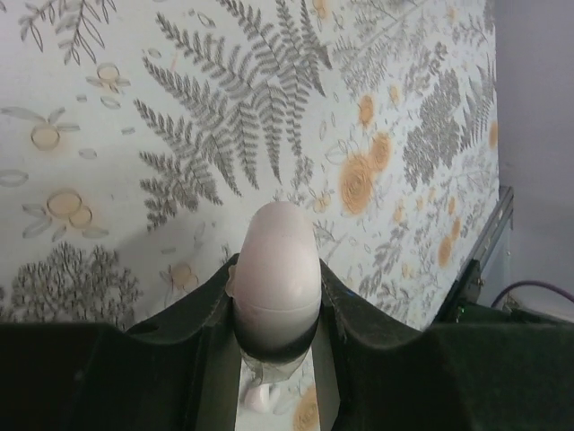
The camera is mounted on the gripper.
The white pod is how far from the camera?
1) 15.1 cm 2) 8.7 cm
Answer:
2) 8.7 cm
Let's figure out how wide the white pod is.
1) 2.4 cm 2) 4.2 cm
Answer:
1) 2.4 cm
